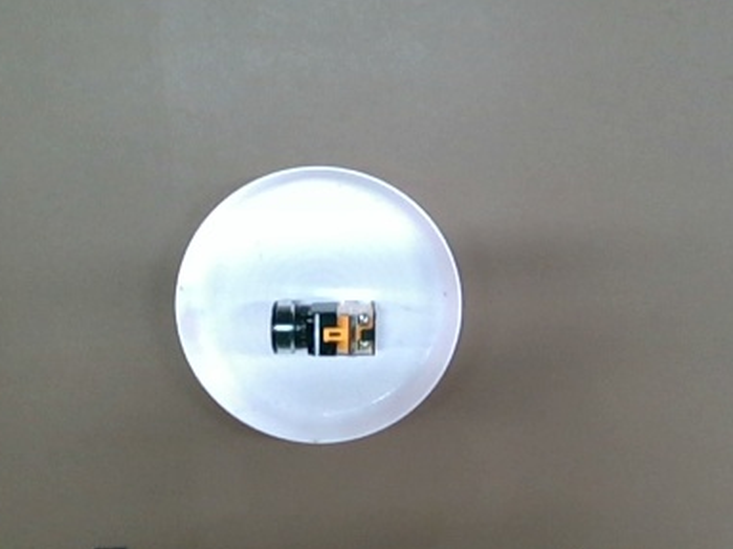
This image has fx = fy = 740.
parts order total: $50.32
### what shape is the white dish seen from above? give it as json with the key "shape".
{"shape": "round"}

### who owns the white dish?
can't tell from the photo

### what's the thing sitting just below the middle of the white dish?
it looks like a small electrical switch or push button, with black, orange and clear parts.

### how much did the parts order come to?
the parts order came to $50.32.

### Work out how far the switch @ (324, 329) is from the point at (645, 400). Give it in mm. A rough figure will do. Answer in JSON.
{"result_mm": 241}

